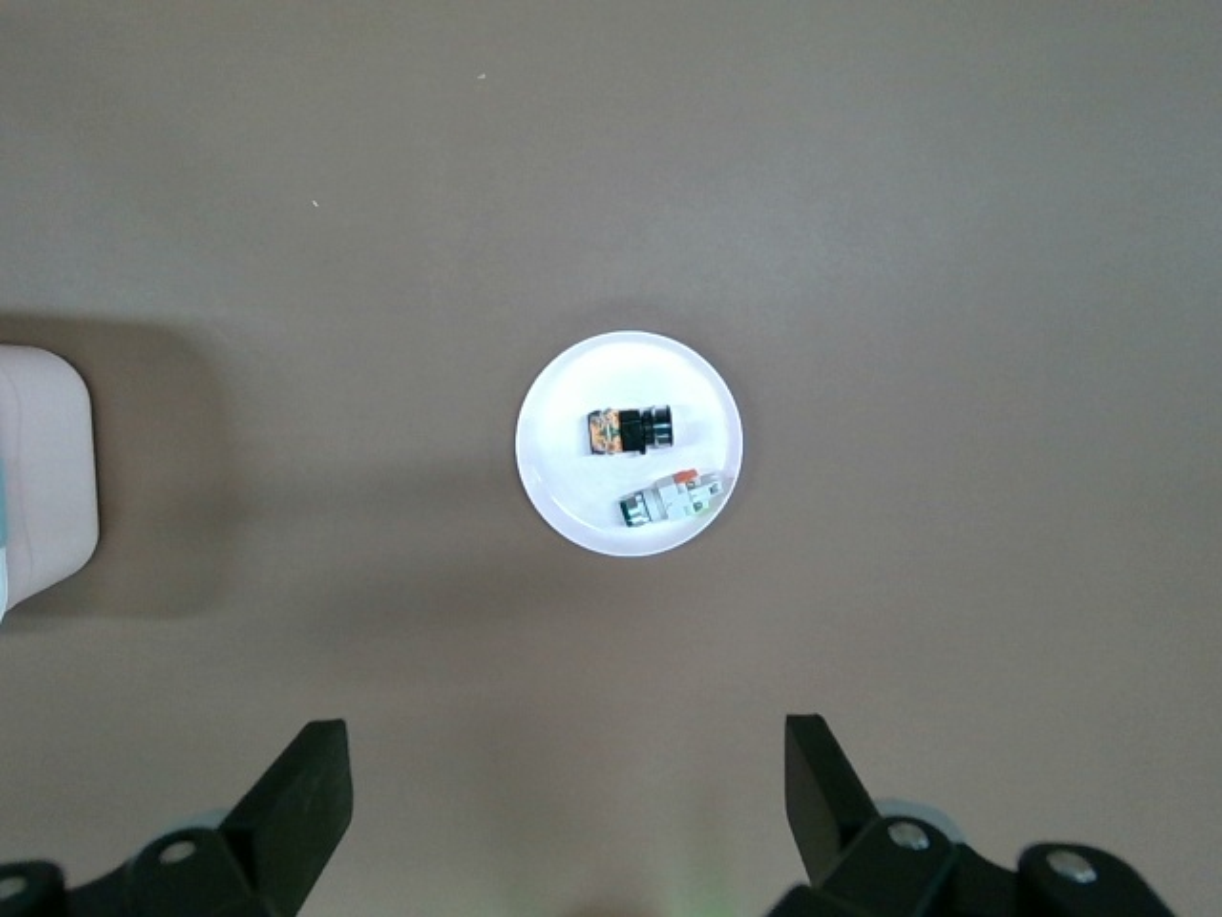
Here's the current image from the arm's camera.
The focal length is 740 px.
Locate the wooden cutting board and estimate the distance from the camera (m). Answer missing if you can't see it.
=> missing
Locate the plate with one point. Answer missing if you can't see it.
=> (564, 478)
